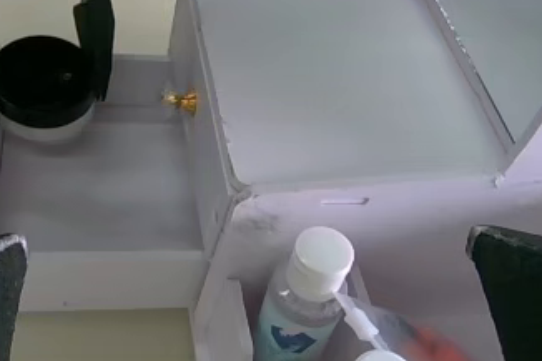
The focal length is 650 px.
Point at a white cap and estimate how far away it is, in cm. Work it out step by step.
Pixel: (323, 257)
Endpoints: (302, 296), (335, 230)
Size in the image = √((335 - 302)² + (296 - 230)²) = 74 px
Physical size ≈ 2.8 cm
Depth = focal length · physical size / size in the image = 650 · 2.8 / 74 = 24.6 cm
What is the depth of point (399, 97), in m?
0.29
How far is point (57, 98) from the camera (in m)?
0.33
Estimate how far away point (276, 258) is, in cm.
28.0
